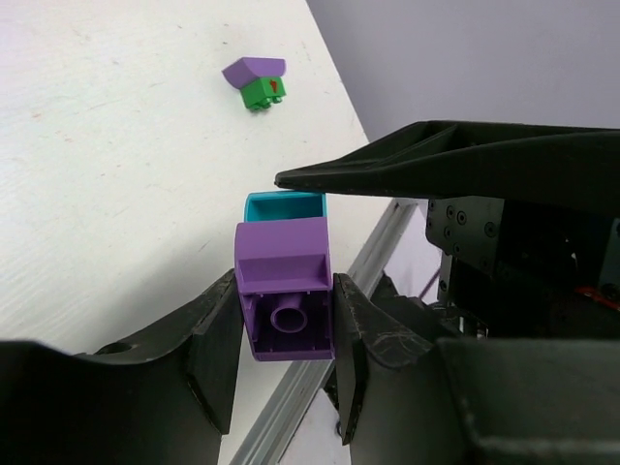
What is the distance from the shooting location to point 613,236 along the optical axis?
0.368ft

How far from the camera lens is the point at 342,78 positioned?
601 mm

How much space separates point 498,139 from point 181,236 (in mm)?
249

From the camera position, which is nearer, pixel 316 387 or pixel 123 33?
pixel 123 33

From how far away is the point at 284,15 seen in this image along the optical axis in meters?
0.46

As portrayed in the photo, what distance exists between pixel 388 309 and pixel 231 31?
339mm

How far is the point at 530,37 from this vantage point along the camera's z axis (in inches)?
18.33

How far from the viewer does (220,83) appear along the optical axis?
14.51 inches

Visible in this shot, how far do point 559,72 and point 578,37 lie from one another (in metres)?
0.04

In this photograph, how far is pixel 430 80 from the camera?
546mm

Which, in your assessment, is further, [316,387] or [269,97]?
[316,387]

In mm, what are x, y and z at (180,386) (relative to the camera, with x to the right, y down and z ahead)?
(-23, 29, 73)

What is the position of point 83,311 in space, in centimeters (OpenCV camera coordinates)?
(-14.5, 5.0, 25.1)

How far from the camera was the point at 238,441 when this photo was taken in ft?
1.08

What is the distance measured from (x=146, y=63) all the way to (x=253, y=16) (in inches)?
6.52

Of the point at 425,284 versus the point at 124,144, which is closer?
the point at 124,144

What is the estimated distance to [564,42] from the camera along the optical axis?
0.45 metres
